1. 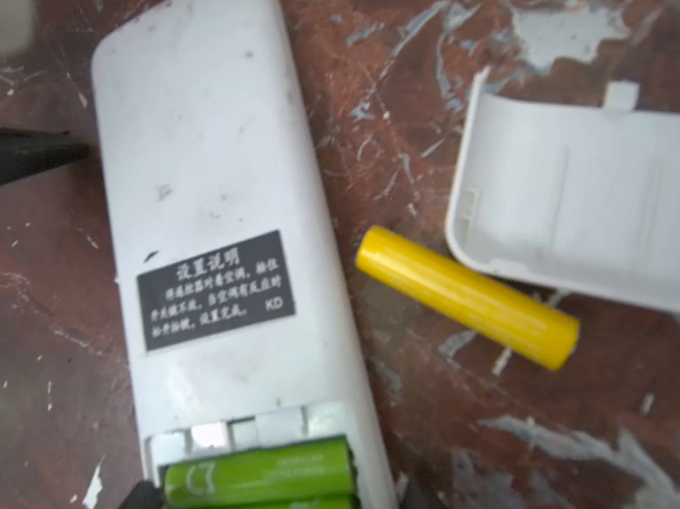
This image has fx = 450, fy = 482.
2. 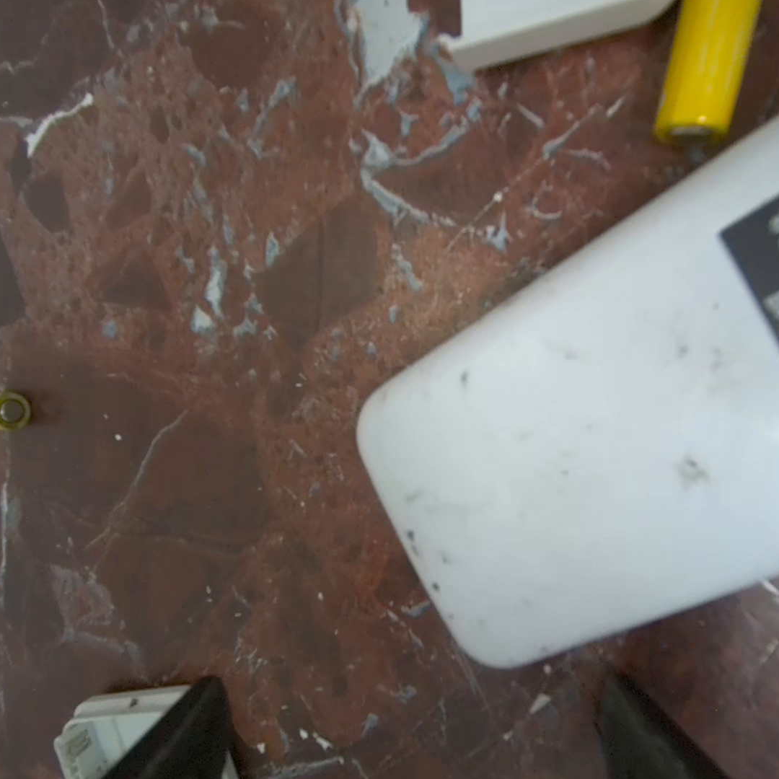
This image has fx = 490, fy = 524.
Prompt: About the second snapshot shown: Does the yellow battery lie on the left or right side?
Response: right

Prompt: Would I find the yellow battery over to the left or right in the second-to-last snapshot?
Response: right

